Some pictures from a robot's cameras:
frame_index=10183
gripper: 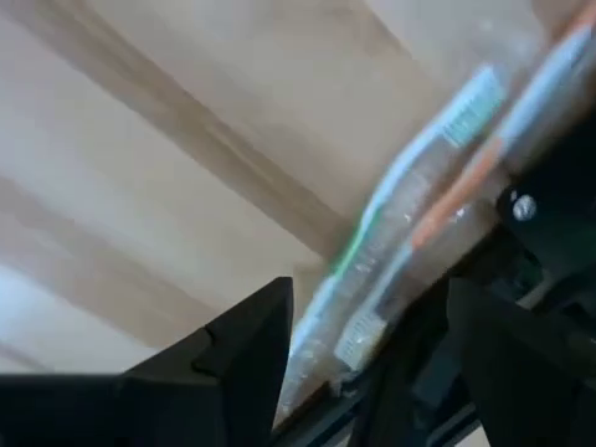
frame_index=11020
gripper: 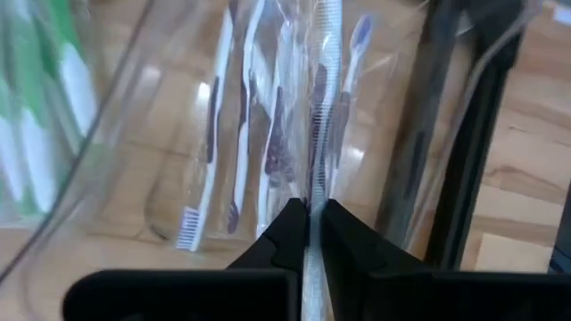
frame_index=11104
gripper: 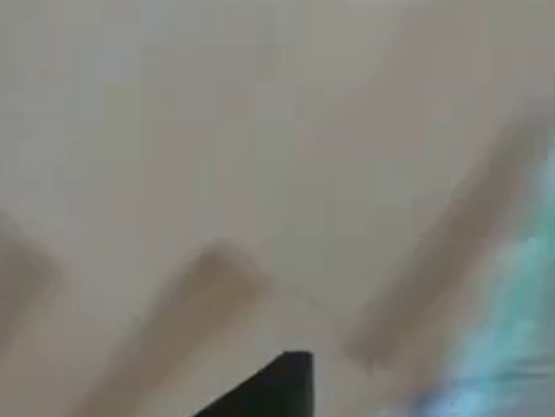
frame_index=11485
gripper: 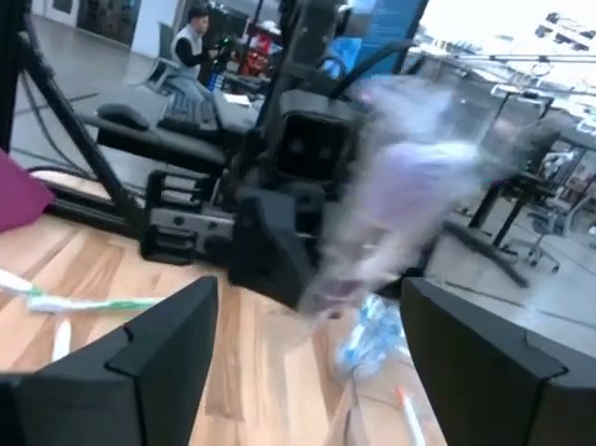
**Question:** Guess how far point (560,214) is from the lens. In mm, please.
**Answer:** 5266 mm

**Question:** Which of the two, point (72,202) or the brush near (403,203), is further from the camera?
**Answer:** Point (72,202)

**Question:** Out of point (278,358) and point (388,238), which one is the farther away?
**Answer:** Point (278,358)

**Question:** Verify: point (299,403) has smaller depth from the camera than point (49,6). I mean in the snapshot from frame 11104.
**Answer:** Yep

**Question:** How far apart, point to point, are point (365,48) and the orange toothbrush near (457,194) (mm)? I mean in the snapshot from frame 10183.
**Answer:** 69 mm

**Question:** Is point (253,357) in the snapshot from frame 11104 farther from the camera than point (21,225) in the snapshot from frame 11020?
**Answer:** Nope

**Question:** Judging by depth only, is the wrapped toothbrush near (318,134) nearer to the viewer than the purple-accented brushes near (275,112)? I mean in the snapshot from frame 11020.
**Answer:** Yep

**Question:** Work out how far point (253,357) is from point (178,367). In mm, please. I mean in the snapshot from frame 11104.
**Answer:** 16 mm

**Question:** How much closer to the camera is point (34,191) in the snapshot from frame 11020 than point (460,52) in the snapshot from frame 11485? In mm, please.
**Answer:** 4726 mm

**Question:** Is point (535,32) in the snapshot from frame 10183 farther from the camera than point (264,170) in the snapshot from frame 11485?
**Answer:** Nope

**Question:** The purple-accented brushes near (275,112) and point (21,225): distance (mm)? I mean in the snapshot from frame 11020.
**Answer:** 193 mm

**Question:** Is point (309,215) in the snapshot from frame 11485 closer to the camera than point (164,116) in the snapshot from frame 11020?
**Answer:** Nope

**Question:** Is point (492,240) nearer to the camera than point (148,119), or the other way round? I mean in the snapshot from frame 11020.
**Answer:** Point (148,119)

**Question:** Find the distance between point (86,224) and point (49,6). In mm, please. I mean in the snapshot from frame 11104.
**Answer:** 45 mm

